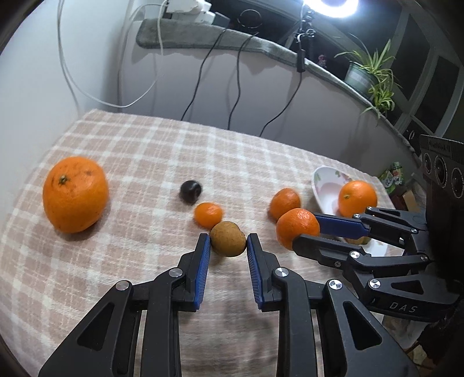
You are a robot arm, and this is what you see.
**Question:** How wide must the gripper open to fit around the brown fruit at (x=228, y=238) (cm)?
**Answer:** approx. 2.2 centimeters

